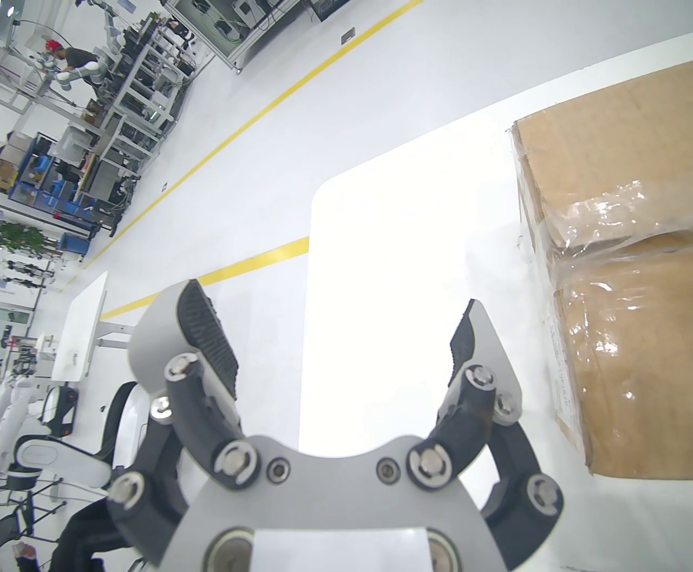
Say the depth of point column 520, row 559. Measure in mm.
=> 51 mm
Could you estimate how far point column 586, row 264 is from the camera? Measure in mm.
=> 140 mm
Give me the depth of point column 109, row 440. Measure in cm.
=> 144.1 cm
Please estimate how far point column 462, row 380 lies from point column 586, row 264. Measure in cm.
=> 12.7 cm
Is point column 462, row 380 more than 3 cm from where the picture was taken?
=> yes
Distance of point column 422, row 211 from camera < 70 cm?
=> yes
